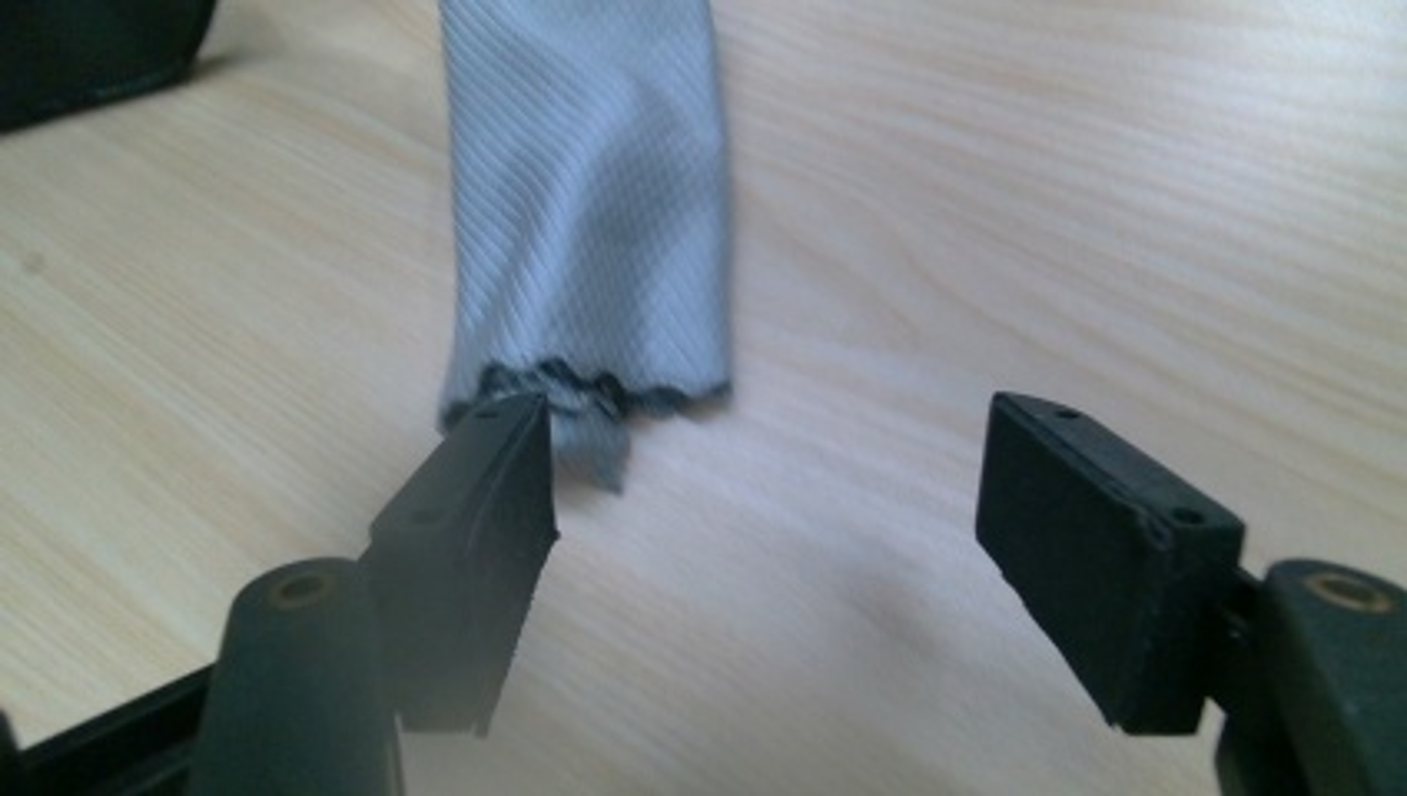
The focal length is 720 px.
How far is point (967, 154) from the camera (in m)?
0.18
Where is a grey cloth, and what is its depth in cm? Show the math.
Pixel: (592, 237)
Opposite edges: (459, 243), (728, 243)
Size in pixels = 728 − 459 = 269 px
Physical size ≈ 6.1 cm
Depth = focal length × physical size / size in pixels = 720 × 6.1 / 269 = 16.3 cm
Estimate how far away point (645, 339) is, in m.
0.15
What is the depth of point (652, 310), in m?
0.16
